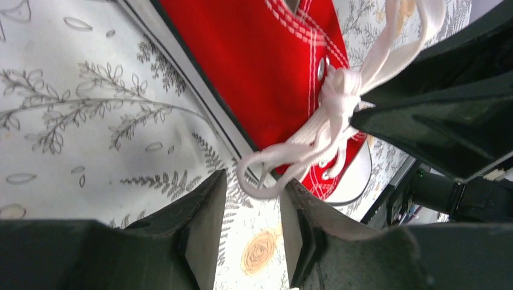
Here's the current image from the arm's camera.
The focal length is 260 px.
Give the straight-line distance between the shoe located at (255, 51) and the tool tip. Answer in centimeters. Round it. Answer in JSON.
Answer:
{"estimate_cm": 7}
